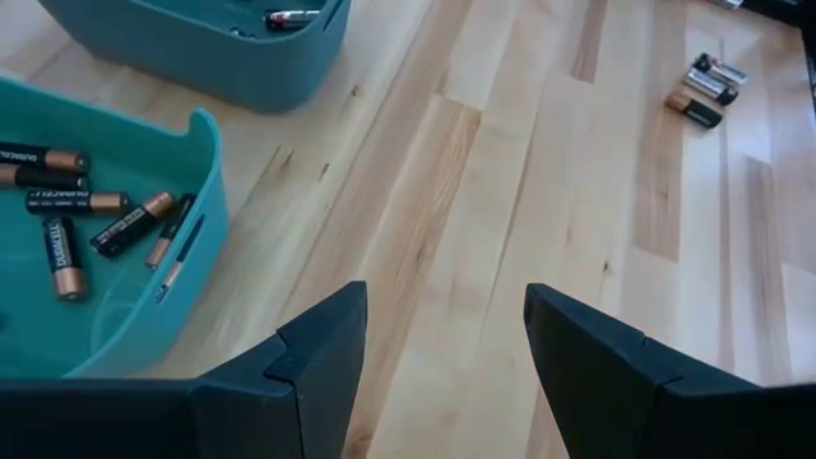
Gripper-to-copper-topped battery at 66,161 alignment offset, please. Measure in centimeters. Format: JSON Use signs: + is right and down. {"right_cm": -22.0, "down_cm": -1.2}
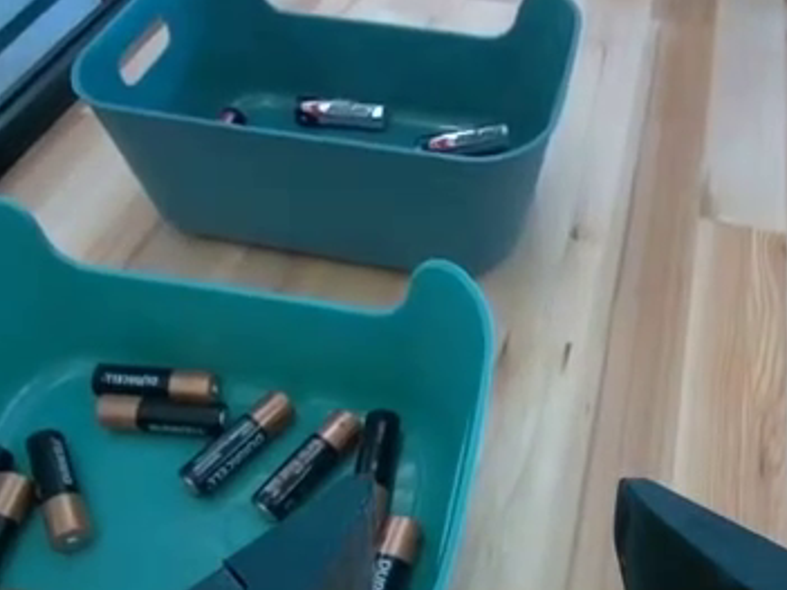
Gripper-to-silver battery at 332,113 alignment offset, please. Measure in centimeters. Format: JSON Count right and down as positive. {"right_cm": -6.8, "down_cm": -6.2}
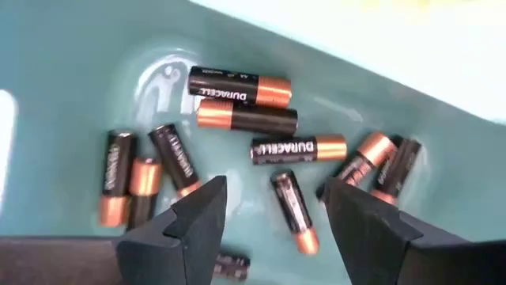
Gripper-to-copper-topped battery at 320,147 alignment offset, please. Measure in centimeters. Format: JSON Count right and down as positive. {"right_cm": 2.1, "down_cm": -1.2}
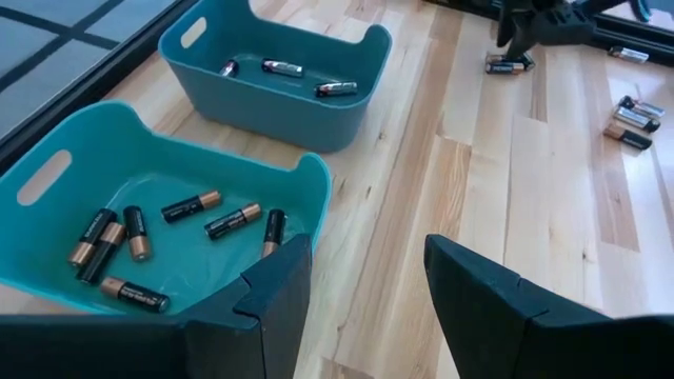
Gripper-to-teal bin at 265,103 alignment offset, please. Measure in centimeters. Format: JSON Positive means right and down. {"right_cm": -7.8, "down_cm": -2.6}
